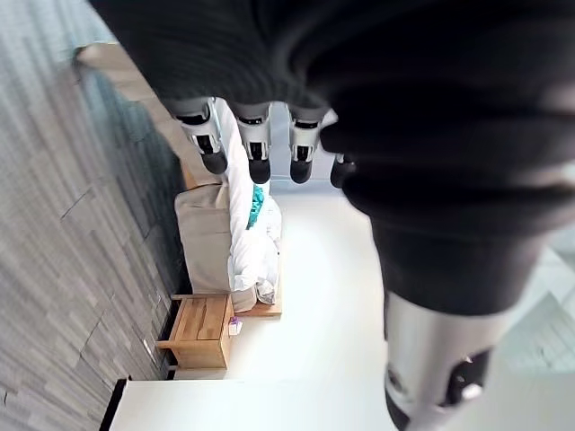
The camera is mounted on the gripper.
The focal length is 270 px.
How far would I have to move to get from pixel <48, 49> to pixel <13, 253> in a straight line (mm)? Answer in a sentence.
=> It's about 678 millimetres.
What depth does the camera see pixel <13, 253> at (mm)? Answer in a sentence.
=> Pixel <13, 253> sits about 791 millimetres away.
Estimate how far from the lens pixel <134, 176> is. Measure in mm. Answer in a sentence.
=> That's 1457 millimetres.
